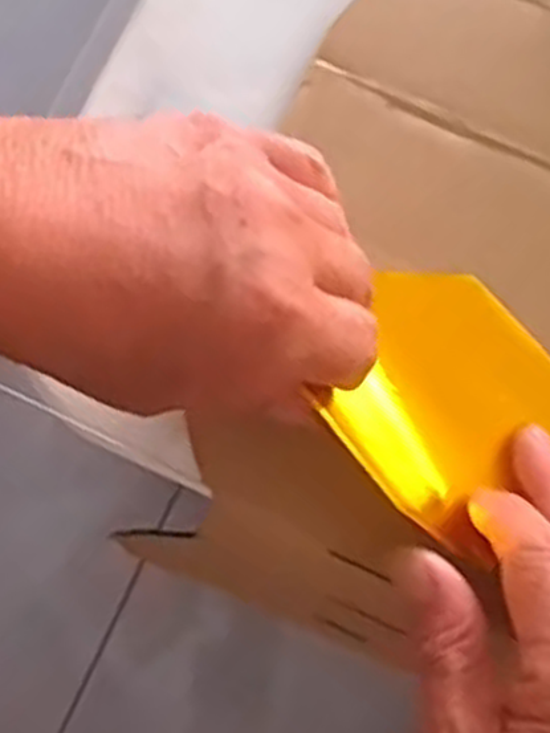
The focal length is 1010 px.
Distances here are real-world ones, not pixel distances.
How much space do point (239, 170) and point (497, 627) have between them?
0.464 ft

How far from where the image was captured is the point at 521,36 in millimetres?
368

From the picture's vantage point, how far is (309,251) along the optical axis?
10.35 inches

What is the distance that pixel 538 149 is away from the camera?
365 mm

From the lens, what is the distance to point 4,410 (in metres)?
0.764

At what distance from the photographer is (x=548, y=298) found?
1.210ft

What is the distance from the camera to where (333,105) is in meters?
0.361

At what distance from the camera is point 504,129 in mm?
365

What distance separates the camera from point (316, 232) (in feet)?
0.900

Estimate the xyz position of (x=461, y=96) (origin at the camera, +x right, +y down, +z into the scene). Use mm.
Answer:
(69, -100, 364)

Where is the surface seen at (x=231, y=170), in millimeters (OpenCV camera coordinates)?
(-11, -52, 261)

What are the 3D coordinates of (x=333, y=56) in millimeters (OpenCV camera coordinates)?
(21, -113, 358)

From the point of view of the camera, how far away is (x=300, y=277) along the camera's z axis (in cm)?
25.5
